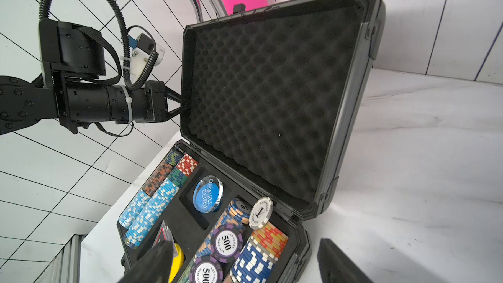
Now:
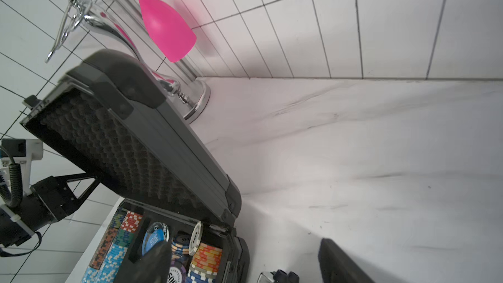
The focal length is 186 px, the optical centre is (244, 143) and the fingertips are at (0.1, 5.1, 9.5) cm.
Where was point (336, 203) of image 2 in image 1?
[434, 222]
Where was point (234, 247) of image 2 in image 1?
[303, 242]
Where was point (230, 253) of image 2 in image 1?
[298, 245]
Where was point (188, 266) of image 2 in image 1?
[244, 236]
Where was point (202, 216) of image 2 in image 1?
[270, 192]
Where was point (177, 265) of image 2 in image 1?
[235, 231]
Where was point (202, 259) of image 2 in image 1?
[267, 240]
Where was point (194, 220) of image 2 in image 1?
[259, 192]
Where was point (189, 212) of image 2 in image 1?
[257, 182]
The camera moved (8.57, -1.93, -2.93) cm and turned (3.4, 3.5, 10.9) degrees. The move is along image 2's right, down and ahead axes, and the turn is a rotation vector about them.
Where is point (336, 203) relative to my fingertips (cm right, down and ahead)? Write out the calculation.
Match in image 1: (434, 222)
Lens distortion: small
Without the rotation = (434, 222) rotated by (-3.4, -3.5, -10.9) degrees = (427, 195)
Parallax in x = 427 - 336 = 91 px
Pixels from centre = 427 - 244 = 183 px
Depth = (focal length * move right - pixels from centre * move ahead) / parallax = (186 * 8.57 - 183 * (-2.93)) / 91 = (1594.02 - (-536.19)) / 91 = 2130.21 / 91 = 23.4 cm
Right of the camera ~ 11.6 cm
Down from the camera ~ 7.0 cm
Offset = (right, down, depth) - fingertips = (11.6, 7.0, 23.4) - (0.1, 5.1, 9.5) = (11.5, 1.9, 13.9) cm
Between the fingers? no
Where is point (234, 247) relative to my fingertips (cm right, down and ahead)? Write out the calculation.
Match in image 1: (303, 242)
Lens distortion: small
Without the rotation = (303, 242) rotated by (-3.4, -3.5, -10.9) degrees = (311, 242)
Parallax in x = 311 - 234 = 77 px
Pixels from centre = 311 - 244 = 67 px
Depth = (focal length * move right - pixels from centre * move ahead) / parallax = (186 * 8.57 - 67 * (-2.93)) / 77 = (1594.02 - (-196.31)) / 77 = 1790.33 / 77 = 23.3 cm
Right of the camera ~ -1.2 cm
Down from the camera ~ 12.2 cm
Offset = (right, down, depth) - fingertips = (-1.2, 12.2, 23.3) - (0.1, 5.1, 9.5) = (-1.3, 7.1, 13.8) cm
Between the fingers? no
